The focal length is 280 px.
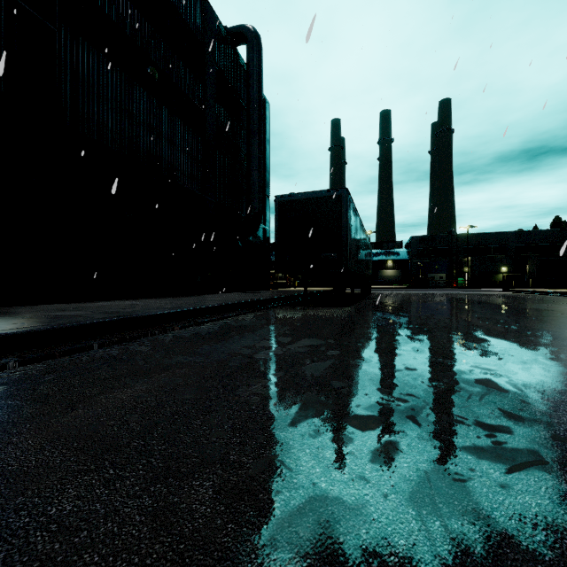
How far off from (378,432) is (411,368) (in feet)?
4.53

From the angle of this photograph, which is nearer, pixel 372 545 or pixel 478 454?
pixel 372 545

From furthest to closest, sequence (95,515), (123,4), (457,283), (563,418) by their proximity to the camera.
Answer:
1. (457,283)
2. (123,4)
3. (563,418)
4. (95,515)

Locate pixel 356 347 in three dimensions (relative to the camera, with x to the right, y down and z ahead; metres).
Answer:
(0.93, 0.82, 3.60)

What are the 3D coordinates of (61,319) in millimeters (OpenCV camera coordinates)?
(-3394, 549, 4336)

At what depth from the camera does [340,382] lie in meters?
2.34

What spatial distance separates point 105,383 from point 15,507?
1.37 metres

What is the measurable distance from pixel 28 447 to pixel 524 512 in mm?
2158

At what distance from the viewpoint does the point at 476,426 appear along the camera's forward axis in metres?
1.61

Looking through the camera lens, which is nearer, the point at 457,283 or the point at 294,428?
the point at 294,428

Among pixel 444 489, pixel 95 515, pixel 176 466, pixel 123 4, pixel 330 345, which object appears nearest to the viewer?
pixel 95 515

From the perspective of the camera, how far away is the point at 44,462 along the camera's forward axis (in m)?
1.29

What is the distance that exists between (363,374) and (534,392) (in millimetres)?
1230

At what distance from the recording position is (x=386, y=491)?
111 centimetres

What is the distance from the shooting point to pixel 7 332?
9.91 ft

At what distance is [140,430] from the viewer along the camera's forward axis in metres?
1.58

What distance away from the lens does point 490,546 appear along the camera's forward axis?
879 millimetres

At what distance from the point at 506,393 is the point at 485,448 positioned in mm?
950

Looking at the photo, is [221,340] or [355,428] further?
[221,340]

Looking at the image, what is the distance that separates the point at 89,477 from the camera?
3.90ft

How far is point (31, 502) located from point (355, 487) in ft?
4.03

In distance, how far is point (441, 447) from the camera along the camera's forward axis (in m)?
1.41

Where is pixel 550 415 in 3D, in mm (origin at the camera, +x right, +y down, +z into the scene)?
(1643, 815, 1744)
